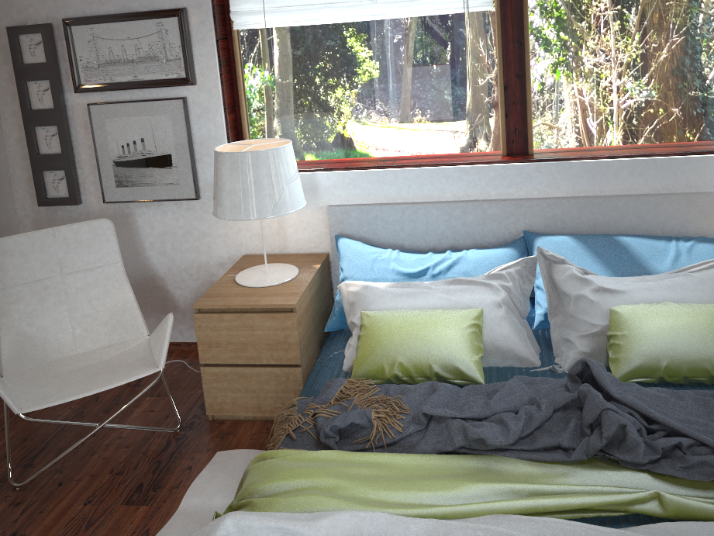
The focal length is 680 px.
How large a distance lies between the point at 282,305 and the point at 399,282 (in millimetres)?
479

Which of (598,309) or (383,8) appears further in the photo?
(383,8)

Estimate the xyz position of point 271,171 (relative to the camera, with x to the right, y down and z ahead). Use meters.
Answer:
(-0.35, -0.39, 2.74)

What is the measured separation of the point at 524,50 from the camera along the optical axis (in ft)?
9.63

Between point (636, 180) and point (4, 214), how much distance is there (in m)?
3.04

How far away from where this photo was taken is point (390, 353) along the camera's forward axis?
8.09 feet

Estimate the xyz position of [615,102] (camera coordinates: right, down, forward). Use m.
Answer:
(1.17, -0.74, 2.96)

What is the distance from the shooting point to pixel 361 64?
10.1ft

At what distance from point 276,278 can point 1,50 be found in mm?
1808

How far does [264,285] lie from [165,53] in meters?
1.19

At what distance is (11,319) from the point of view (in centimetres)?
292

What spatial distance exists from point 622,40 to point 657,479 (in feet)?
6.21

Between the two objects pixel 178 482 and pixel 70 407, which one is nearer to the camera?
pixel 178 482

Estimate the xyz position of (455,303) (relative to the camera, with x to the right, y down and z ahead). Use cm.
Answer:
(38, 13, 264)

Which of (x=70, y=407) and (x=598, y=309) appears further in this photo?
(x=70, y=407)

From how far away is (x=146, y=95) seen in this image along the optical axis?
3.18 meters

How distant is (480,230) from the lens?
3090 millimetres

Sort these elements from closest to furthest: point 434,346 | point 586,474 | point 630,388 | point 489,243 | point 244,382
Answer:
1. point 586,474
2. point 630,388
3. point 434,346
4. point 244,382
5. point 489,243

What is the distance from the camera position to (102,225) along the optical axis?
3098 mm

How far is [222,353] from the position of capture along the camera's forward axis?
112 inches

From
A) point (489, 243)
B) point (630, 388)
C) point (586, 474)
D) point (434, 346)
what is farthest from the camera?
point (489, 243)

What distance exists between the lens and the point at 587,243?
2.87 metres

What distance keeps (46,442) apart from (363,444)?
1.54m
